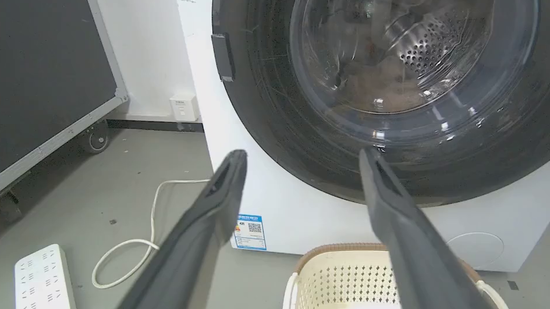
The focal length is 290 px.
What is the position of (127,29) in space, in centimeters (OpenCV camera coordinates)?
(-52.2, -44.1, 103.0)

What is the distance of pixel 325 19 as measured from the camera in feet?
1.249

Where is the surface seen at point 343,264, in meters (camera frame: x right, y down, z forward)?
(0.122, 0.198, 0.508)

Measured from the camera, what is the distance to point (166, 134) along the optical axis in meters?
1.216

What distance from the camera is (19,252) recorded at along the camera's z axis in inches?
30.59

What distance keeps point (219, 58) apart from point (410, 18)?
265 mm

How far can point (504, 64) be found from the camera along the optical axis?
0.337m

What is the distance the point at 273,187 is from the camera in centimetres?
53.4

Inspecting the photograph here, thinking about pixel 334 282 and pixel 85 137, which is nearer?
pixel 334 282

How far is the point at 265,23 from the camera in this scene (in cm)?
36.5

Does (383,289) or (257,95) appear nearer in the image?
(257,95)

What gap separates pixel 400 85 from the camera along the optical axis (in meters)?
0.417

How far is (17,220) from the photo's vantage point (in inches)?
34.60

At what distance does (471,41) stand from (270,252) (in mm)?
576

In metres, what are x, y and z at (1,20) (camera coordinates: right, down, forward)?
(-0.674, -0.330, 0.717)

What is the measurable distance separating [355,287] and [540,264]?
1.445 ft

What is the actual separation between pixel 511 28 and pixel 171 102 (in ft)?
3.540

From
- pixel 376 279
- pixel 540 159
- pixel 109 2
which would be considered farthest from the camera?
pixel 109 2

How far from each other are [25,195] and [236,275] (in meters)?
0.803

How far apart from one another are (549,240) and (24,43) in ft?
4.693

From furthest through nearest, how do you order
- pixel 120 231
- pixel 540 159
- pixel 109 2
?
pixel 109 2
pixel 120 231
pixel 540 159

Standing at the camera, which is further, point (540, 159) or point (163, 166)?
point (163, 166)

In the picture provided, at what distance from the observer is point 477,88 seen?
0.371 metres
